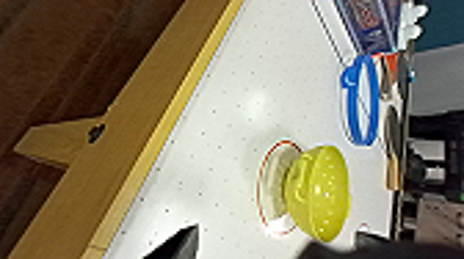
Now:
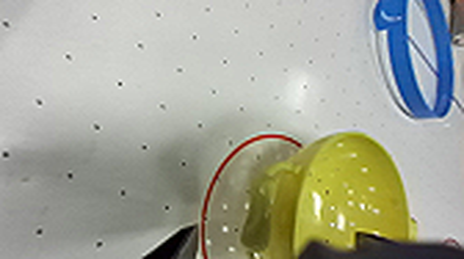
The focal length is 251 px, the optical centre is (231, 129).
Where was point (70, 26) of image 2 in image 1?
[224, 77]
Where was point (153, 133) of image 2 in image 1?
[246, 132]
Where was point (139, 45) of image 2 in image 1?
[244, 88]
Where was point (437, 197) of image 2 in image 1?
[361, 195]
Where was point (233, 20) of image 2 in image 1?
[279, 78]
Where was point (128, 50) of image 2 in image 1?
[241, 91]
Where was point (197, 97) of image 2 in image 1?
[262, 117]
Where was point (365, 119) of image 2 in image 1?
[330, 140]
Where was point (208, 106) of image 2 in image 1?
[266, 122]
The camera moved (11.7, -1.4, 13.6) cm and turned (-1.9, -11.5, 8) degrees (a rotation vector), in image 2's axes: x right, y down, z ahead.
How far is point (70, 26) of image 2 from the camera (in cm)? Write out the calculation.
In image 1: (224, 77)
Lens distortion: small
With the camera's turn undone = (224, 77) rotated by (1.9, 11.5, -8) degrees = (267, 66)
Disparity in x = 267 - 70 = 197 px
Pixels from centre = 267 - 231 = 36 px
Depth = (focal length · move right - pixels from centre · move ahead) / disparity = (251 · 11.7 - 36 · 13.6) / 197 = (2936.7 - 489.6) / 197 = 2447.1 / 197 = 12.4 cm
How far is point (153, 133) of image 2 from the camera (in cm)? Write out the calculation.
In image 1: (246, 132)
Lens distortion: small
With the camera's turn undone = (246, 132) rotated by (1.9, 11.5, -8) degrees = (297, 118)
Disparity in x = 297 - 153 = 144 px
Pixels from centre = 297 - 231 = 66 px
Depth = (focal length · move right - pixels from centre · move ahead) / disparity = (251 · 11.7 - 66 · 13.6) / 144 = (2936.7 - 897.6) / 144 = 2039.1 / 144 = 14.2 cm
